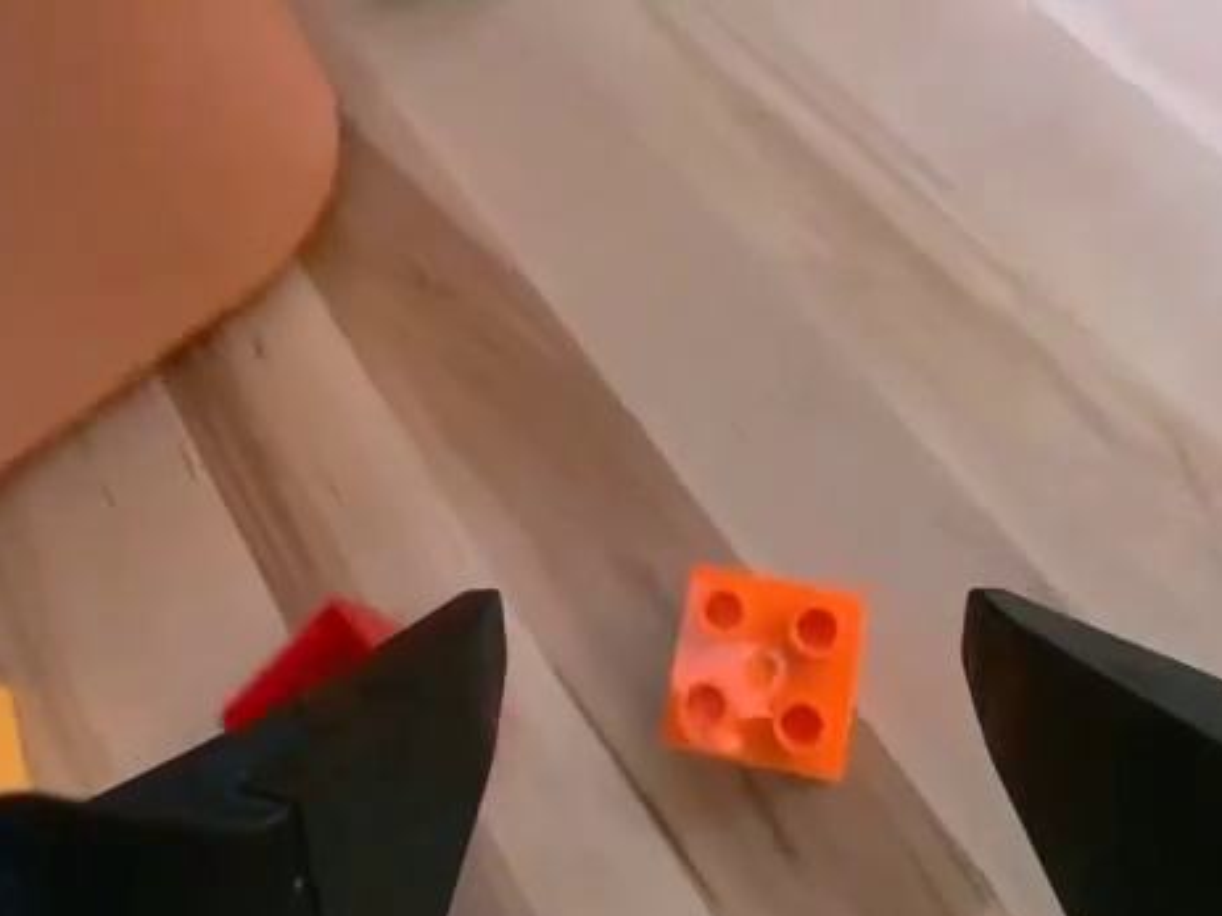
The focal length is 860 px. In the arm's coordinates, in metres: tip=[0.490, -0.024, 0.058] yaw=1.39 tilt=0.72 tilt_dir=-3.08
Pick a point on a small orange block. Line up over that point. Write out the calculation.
Small orange block: at (761, 703)
Going straight down, the gripper lands at: (774, 662)
Gap right in the image ≈ -0.002 m
Gap up in the image ≈ -0.006 m
Image right, in the arm's axes = (cos(yaw), sin(yaw)) = (cos(1.39), sin(1.39)) = (0.180, 0.984)
Image up, in the arm's axes = (-sin(yaw), cos(yaw)) = (-0.984, 0.180)
Move = gap right × image right + gap up × image up = -0.002 × (0.180, 0.984) + (-0.006) × (-0.984, 0.180) = (0.006, -0.003) m
Goal = tip + move = (0.490, -0.024) + (0.006, -0.003) = (0.496, -0.027) m
Length of the move = √(0.006² + (-0.003)²) = 0.007 m
Already lined up (within 0.02 m)? 0.007 < 0.02, so yes
